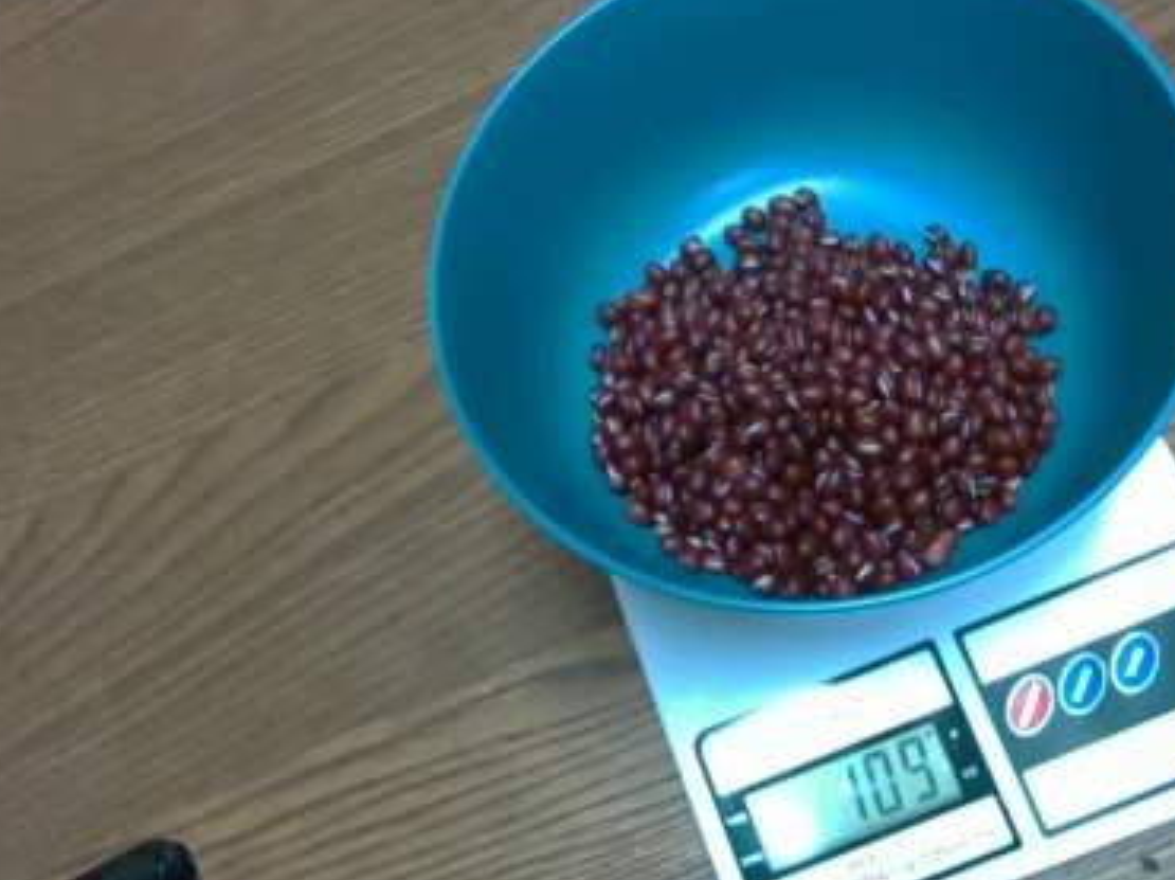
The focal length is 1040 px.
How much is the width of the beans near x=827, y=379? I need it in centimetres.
11.8 cm
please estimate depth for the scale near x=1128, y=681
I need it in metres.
0.262 m
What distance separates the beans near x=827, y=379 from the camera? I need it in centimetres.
25.7 cm
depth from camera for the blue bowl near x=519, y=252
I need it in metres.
0.259 m
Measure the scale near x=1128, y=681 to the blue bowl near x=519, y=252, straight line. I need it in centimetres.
18.9 cm
